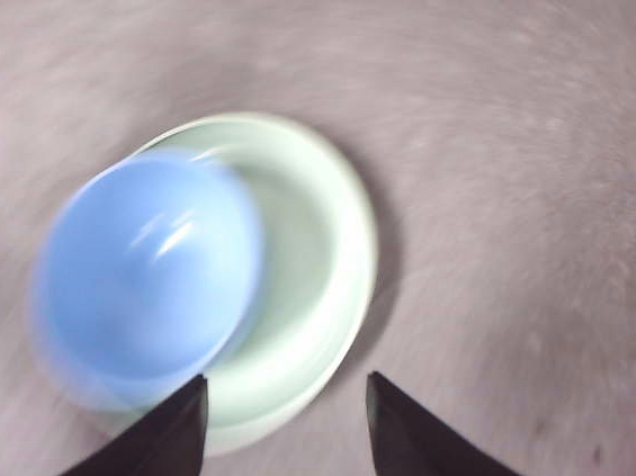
Q: need to line the fingers up with the bowl near (145, 277), which way, left or right?
A: Left
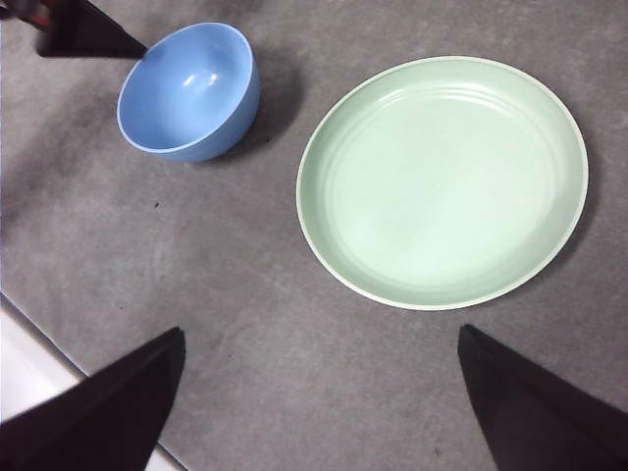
Q: need to line the fingers up with the empty plate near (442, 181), which way, left or right?
A: Right
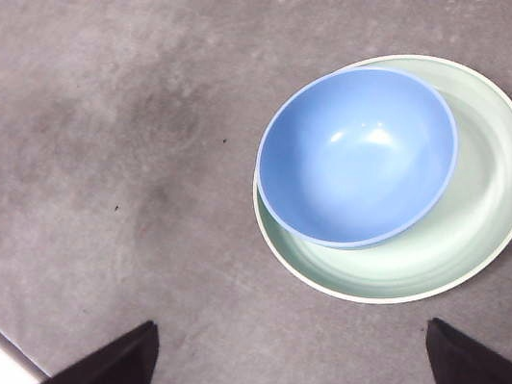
Q: need to line the fingers up with the bowl near (357, 155), which way, left or right?
A: Right
